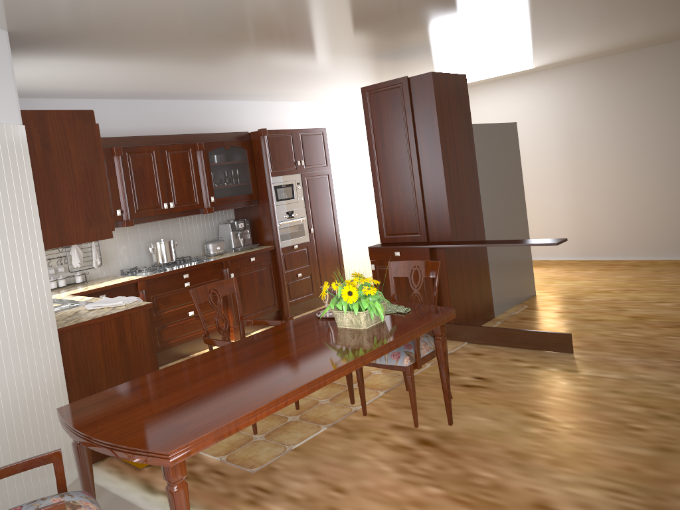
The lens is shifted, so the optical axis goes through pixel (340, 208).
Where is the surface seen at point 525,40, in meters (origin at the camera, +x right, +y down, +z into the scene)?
(1.68, -1.52, 5.33)

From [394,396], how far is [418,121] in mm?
2239

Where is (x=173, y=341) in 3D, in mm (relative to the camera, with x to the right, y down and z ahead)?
(-1479, 1188, 5221)

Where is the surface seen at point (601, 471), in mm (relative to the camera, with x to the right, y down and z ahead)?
(1168, 1179, 2623)

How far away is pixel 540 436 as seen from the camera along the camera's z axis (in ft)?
9.89

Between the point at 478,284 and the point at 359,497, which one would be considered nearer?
the point at 359,497

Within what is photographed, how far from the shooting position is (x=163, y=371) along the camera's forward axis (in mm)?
2396

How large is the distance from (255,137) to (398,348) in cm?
373

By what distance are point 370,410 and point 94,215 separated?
205 cm

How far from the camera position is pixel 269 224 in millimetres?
6168

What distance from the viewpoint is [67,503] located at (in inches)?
68.4

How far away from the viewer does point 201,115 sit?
20.6ft

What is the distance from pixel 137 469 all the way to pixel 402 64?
13.6 feet

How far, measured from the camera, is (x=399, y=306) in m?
2.93

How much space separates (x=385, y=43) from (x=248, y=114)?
2.55 metres

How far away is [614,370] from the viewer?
12.3 feet

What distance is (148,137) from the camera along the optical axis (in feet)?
17.4

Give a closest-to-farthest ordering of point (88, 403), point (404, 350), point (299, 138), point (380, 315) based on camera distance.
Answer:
point (88, 403) → point (380, 315) → point (404, 350) → point (299, 138)

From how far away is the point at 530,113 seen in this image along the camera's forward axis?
7.68 meters

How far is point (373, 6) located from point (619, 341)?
2.94m

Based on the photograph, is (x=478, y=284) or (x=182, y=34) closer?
(x=182, y=34)

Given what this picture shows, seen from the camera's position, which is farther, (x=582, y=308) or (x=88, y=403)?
(x=582, y=308)

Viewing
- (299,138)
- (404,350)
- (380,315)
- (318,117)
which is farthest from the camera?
(318,117)
